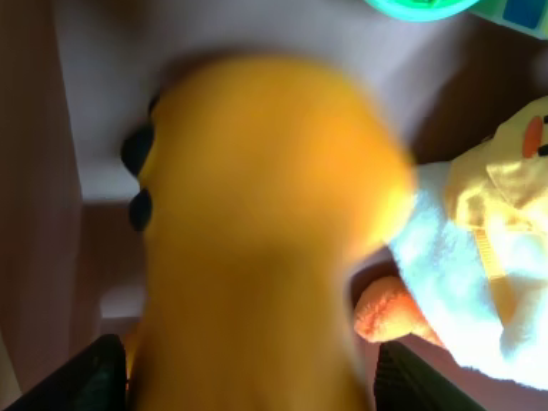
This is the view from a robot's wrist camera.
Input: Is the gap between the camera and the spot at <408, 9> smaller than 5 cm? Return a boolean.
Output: False
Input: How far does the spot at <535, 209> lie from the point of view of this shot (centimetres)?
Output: Close to 12.0 cm.
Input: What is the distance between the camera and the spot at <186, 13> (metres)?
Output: Its depth is about 0.137 m.
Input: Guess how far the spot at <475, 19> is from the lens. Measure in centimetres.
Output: Approximately 15.1 cm.
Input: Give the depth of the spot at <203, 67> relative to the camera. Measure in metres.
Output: Around 0.147 m.
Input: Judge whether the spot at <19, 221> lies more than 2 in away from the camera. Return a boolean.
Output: True
